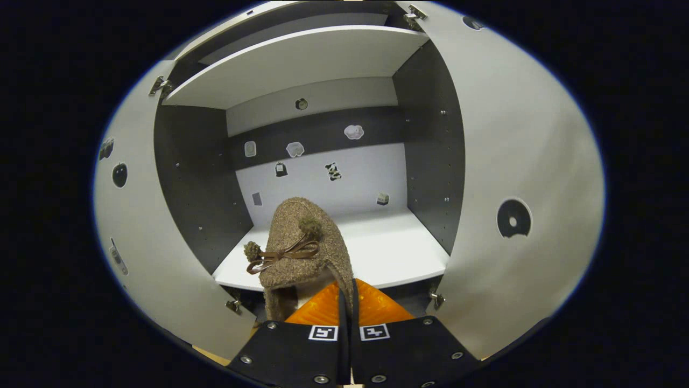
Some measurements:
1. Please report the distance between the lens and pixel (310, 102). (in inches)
Approximately 16.3 inches.
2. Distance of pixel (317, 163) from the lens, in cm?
The camera is 47.9 centimeters from pixel (317, 163).
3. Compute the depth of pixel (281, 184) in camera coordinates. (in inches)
19.6 inches.
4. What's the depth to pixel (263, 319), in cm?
About 34.6 centimeters from the camera.
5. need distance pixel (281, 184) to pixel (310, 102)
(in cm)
It's about 29.0 centimeters.
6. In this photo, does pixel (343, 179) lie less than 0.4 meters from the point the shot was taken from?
No
